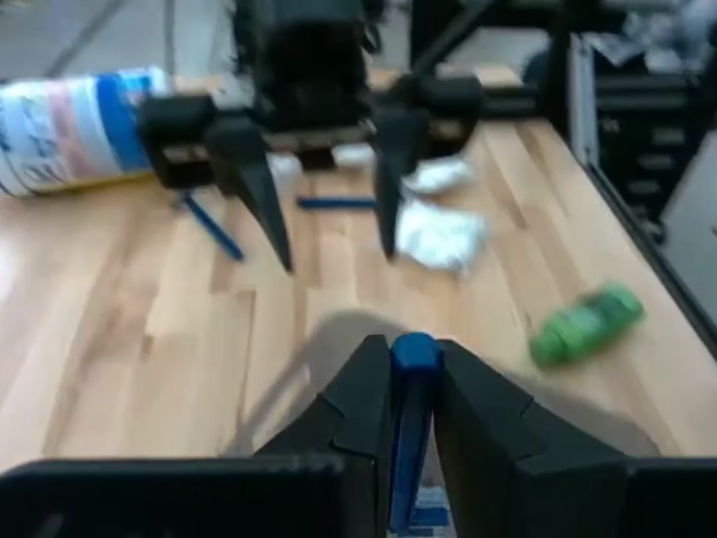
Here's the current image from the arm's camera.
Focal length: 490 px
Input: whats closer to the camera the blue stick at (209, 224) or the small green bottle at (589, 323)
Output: The small green bottle is in front.
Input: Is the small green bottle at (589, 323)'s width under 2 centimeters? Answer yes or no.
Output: No
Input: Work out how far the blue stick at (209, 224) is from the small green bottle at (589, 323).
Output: Around 35.3 centimeters, point to point.
